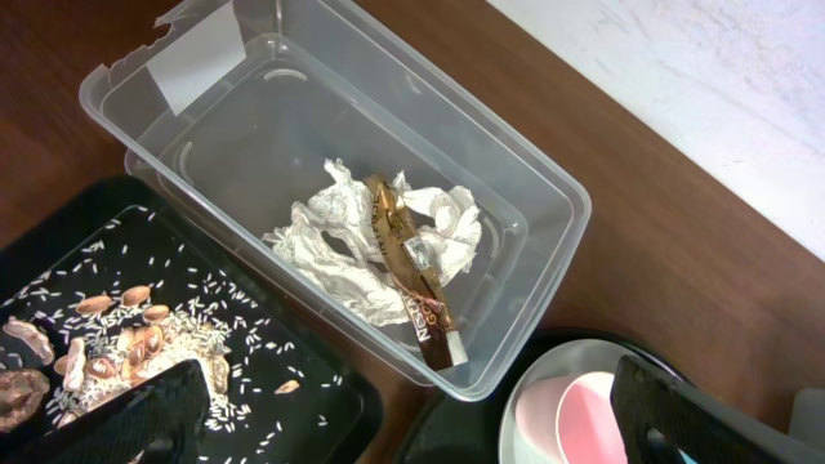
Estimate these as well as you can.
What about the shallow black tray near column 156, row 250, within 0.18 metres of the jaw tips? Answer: No.
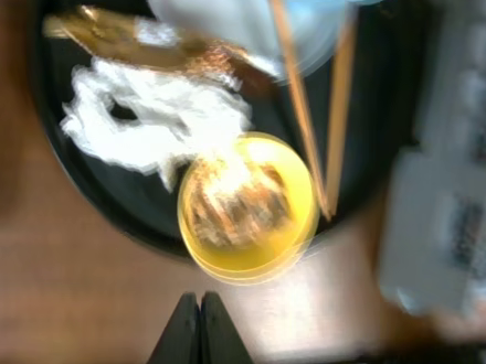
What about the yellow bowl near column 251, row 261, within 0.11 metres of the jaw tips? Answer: No.
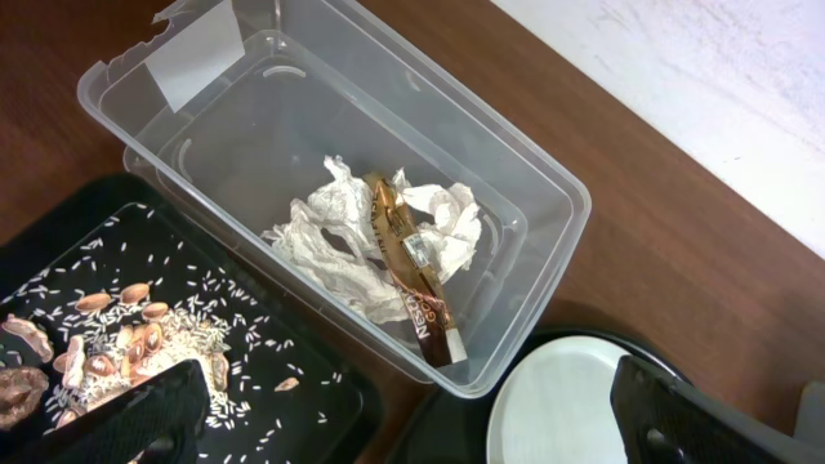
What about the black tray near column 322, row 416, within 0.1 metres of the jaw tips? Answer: No.
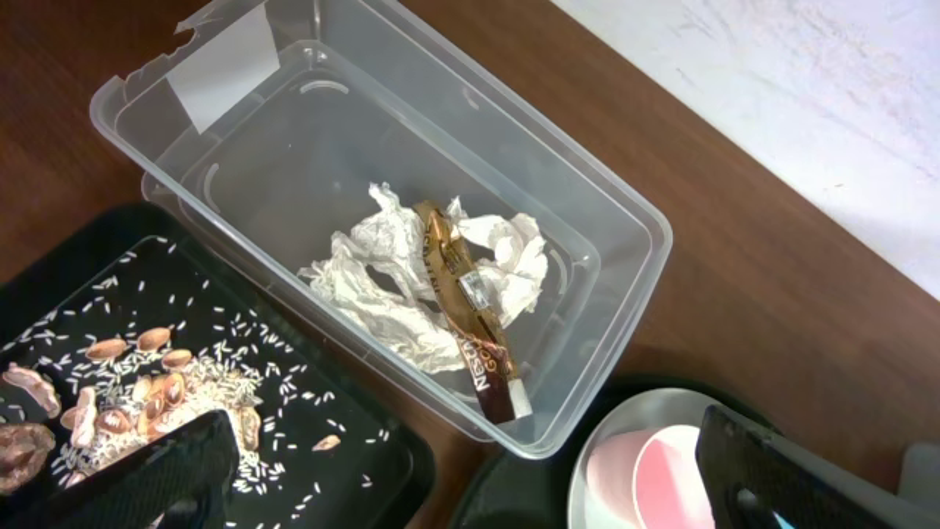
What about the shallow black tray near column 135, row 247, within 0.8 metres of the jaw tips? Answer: Yes.
